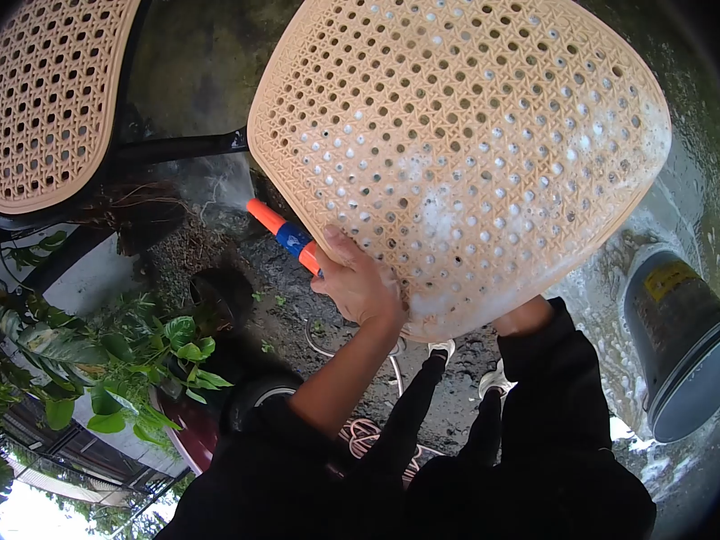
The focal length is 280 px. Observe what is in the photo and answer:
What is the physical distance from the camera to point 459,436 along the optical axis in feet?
3.607

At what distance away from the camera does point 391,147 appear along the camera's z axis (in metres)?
0.240

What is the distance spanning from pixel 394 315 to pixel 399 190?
0.116m

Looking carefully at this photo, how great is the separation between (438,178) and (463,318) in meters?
0.137

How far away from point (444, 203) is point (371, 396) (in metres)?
1.250

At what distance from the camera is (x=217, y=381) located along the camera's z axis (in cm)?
99.6

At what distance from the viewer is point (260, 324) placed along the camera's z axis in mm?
1410

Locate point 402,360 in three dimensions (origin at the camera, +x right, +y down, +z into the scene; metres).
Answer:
(0.172, 0.360, 1.059)

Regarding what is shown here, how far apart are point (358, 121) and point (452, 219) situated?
0.130m

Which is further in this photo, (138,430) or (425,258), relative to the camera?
(138,430)

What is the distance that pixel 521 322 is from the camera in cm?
26.3

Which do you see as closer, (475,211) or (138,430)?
(475,211)

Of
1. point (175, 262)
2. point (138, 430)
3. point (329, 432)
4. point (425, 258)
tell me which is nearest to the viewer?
point (329, 432)

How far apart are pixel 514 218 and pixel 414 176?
97mm

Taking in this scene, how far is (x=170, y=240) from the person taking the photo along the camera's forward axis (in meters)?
1.515

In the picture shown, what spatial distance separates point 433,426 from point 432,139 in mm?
1324

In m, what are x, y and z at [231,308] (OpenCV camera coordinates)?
(-0.574, 0.168, 1.136)

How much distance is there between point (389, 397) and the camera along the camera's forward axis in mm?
1212

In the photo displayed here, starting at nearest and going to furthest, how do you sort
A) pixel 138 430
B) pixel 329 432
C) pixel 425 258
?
pixel 329 432 → pixel 425 258 → pixel 138 430

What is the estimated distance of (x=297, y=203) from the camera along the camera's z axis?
0.294 m

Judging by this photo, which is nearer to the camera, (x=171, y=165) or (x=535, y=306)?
(x=535, y=306)

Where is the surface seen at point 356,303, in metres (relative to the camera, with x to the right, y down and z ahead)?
(-0.004, 0.032, 0.263)

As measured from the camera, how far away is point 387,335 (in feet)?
0.813
